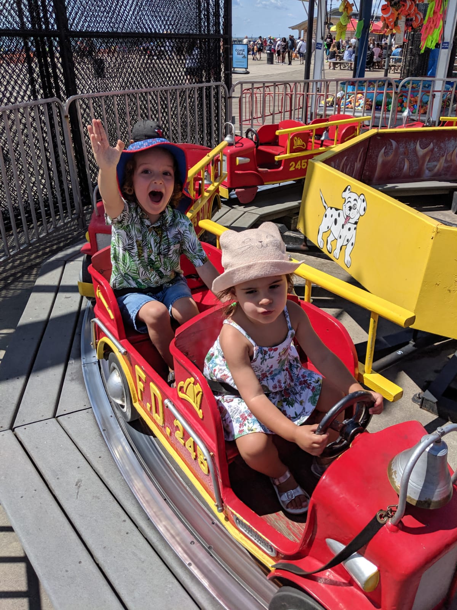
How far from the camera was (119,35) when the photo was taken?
19.2 ft

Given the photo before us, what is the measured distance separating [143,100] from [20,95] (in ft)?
5.12

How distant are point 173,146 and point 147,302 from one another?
80 cm

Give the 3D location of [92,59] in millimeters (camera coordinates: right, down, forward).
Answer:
(-1614, -2911, 5648)

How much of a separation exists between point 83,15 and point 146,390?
4958mm

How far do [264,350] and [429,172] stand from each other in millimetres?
6720

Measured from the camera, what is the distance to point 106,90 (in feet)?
19.5

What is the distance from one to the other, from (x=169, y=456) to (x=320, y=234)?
2.48 meters

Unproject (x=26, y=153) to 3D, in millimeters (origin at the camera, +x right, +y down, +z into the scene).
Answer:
(-2280, -1712, 5387)

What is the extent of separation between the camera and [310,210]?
4.39 metres

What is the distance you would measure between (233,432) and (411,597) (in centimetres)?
83

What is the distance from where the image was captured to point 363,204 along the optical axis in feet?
11.7

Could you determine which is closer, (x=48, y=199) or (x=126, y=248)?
(x=126, y=248)

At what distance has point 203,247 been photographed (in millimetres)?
3002

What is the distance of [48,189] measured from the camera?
4.99 m

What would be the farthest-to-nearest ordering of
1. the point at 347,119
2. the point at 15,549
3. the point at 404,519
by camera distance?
the point at 347,119 > the point at 15,549 > the point at 404,519

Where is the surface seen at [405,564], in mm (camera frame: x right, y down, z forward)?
(470, 692, 1270)

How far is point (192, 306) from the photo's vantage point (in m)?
2.60

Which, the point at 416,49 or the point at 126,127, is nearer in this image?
the point at 126,127

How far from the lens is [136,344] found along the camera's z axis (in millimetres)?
2576

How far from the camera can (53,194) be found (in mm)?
5863

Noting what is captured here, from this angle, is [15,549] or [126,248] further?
[126,248]

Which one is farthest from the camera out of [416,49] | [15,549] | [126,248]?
[416,49]
